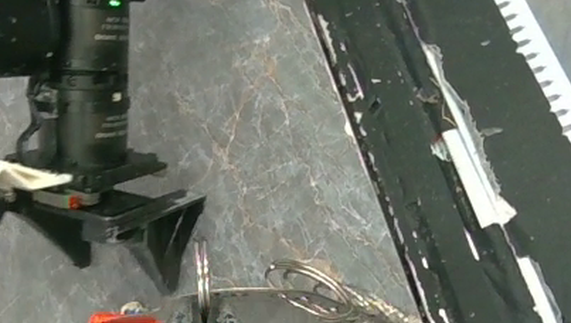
If I'm looking through this camera, how far away is the spot at (x=63, y=288) in inches? -> 19.2 inches
If I'm looking through this camera, how far away is the spot at (x=221, y=204) in inches? -> 18.2 inches
If I'm looking through this camera, how far away is the spot at (x=242, y=176) in inches? -> 18.2 inches
